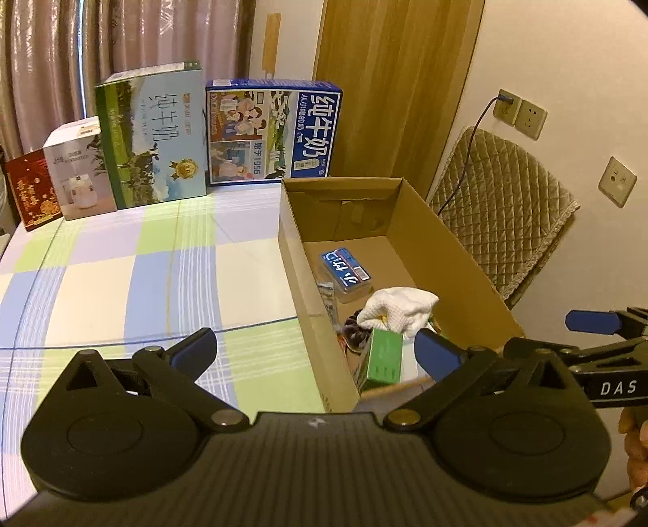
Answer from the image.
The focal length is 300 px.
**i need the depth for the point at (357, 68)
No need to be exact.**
~64 cm

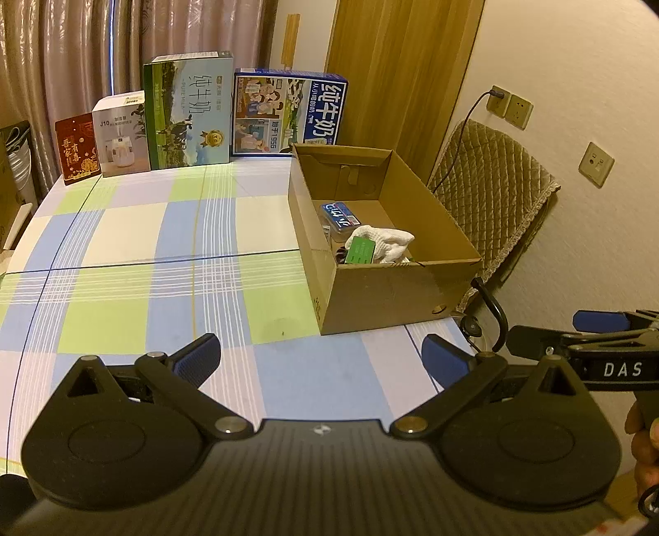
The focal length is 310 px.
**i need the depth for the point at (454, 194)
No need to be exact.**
~93 cm

